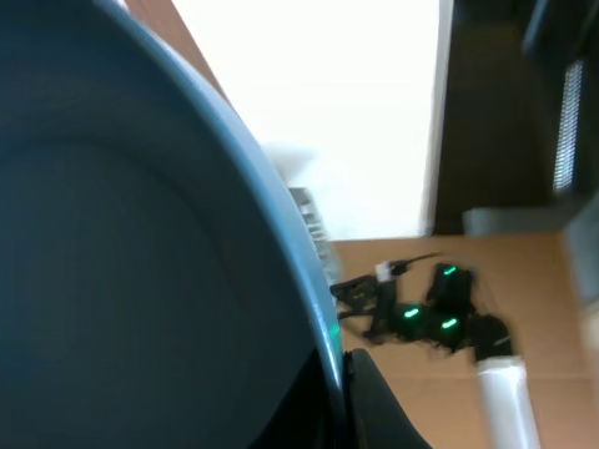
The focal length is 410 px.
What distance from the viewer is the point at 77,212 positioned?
5.43 inches

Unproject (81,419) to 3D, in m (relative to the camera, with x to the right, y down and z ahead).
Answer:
(-0.078, 0.071, 0.152)

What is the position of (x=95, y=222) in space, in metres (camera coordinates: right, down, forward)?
(-0.066, -0.001, 0.137)

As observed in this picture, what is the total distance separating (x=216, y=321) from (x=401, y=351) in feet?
3.812

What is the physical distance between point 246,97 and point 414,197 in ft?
1.680

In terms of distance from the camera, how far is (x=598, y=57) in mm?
2089

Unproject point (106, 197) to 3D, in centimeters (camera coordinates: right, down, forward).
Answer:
(-6.1, -0.8, 13.3)

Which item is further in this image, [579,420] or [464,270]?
[579,420]

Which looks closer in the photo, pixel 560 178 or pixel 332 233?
pixel 332 233

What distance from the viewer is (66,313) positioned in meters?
0.148

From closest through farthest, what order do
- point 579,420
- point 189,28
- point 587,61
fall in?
point 189,28 → point 579,420 → point 587,61

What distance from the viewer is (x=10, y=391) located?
6.22 inches

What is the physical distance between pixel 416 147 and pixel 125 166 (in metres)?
0.775

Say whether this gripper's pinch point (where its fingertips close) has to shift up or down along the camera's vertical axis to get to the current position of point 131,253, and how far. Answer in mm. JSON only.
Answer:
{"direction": "up", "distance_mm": 24}

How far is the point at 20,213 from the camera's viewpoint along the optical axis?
0.145m

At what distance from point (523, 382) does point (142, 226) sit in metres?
0.604

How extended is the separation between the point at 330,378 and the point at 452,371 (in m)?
1.230

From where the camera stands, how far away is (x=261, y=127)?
0.801m

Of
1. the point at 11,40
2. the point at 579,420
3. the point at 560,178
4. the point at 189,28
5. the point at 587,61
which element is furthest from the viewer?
the point at 587,61

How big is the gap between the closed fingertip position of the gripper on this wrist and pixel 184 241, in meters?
0.060

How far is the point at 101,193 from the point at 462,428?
1.223 m

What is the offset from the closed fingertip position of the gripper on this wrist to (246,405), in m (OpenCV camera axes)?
(-0.023, 0.023, 0.033)

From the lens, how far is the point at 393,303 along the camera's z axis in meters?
0.634

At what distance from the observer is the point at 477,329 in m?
0.569

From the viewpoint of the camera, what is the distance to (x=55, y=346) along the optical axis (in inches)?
5.96

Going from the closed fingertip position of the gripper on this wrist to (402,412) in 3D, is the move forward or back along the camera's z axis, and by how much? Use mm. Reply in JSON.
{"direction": "back", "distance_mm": 32}

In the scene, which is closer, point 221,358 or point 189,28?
point 221,358
